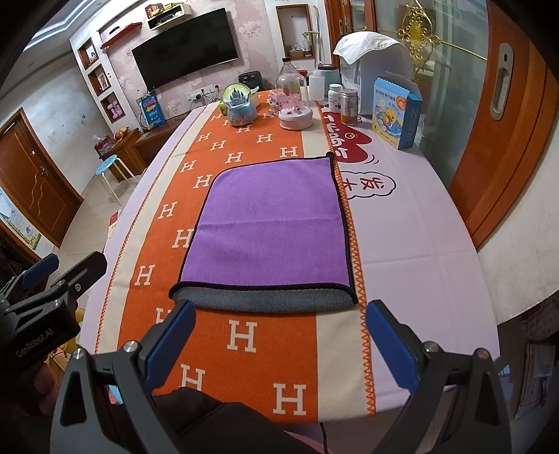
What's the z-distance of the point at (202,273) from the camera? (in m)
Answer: 0.350
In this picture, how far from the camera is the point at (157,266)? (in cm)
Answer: 37.9
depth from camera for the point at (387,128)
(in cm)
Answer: 47.0
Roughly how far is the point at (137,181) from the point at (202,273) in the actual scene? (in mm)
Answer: 2297
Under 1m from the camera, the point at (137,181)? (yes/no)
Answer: no
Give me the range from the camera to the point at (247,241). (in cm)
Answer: 37.4
